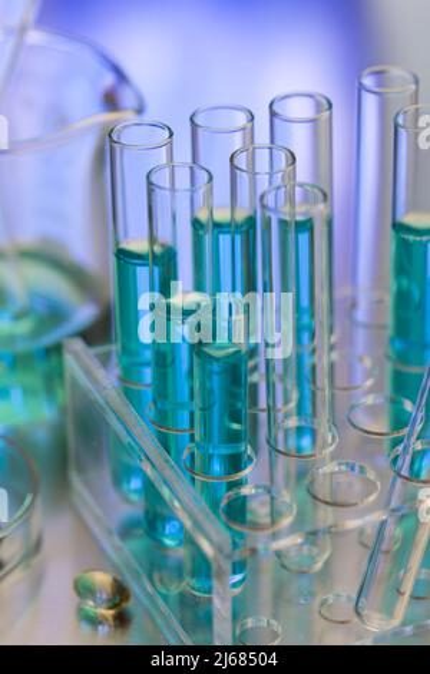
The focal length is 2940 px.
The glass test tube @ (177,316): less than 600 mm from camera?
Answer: Nope.
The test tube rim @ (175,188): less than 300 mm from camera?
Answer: Nope.
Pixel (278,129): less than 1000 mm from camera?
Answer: Yep.
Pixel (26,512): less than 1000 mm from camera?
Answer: Yep.
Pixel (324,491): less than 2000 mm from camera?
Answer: Yep.
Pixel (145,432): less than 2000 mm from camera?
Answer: Yep.
